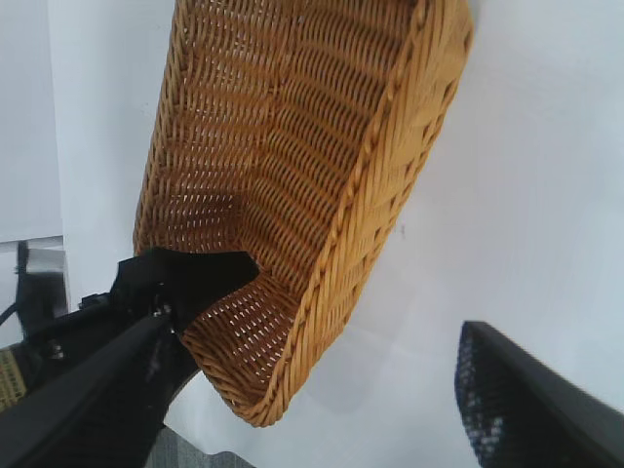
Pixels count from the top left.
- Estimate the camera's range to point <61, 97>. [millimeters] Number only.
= 622
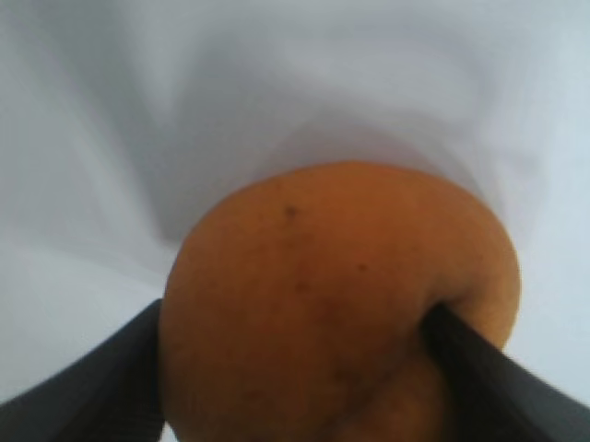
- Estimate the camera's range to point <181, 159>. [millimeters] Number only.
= 130
